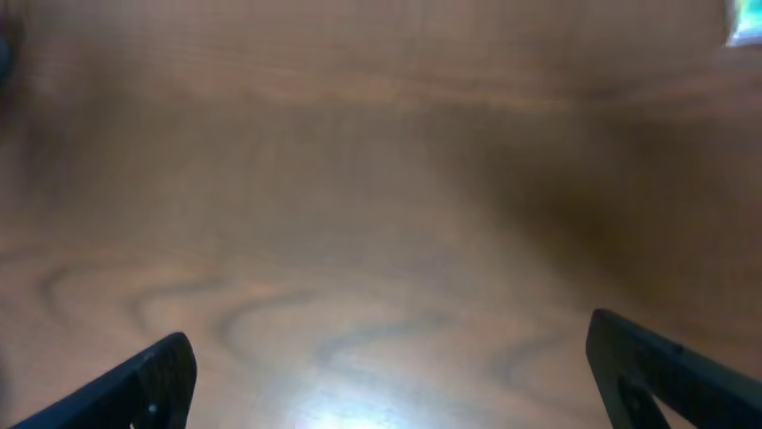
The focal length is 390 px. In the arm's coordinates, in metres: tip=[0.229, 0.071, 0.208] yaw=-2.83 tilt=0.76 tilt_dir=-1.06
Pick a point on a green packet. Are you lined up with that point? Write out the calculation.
Green packet: at (742, 31)
Where the gripper would land, going straight down: (430, 344)
Gap right in the picture ≈ 0.251 m
Gap up in the picture ≈ 0.233 m
Picture right, in the arm's axes = (cos(yaw), sin(yaw)) = (cos(-2.83), sin(-2.83)) = (-0.952, -0.307)
Picture up, in the arm's axes = (-sin(yaw), cos(yaw)) = (0.307, -0.952)
Move = gap right × picture right + gap up × picture up = 0.251 × (-0.952, -0.307) + 0.233 × (0.307, -0.952) = (-0.167, -0.299) m
Goal = tip + move = (0.229, 0.071) + (-0.167, -0.299) = (0.062, -0.228) m
Distance to move = √((-0.167)² + (-0.299)²) = 0.342 m
Lined up (within 0.02 m)? 0.342 ≥ 0.02, so no
